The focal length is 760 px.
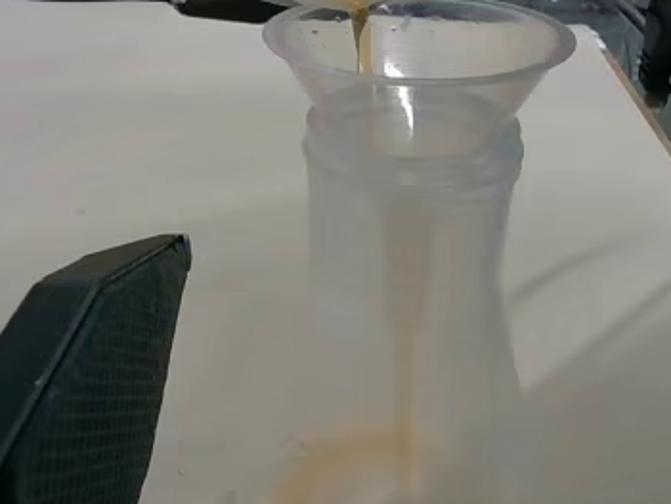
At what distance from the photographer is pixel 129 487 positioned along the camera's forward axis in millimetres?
81

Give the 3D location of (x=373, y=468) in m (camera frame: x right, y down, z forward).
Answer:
(0.012, 0.064, 0.226)

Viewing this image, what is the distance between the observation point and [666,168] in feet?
1.363

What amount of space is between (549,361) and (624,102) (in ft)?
0.977

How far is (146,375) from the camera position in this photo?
0.086m

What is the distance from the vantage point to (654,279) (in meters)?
0.314

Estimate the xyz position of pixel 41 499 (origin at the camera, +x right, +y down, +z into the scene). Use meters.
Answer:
(-0.024, 0.020, 0.063)

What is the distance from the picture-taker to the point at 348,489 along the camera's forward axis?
220 mm

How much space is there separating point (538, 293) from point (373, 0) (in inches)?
7.19

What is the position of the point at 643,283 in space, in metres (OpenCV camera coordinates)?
(0.130, 0.014, 0.312)

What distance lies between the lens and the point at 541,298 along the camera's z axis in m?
0.301

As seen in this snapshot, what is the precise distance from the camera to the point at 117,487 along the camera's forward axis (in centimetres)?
7.8

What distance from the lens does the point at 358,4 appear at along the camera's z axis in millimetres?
151

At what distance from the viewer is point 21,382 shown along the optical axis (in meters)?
0.065
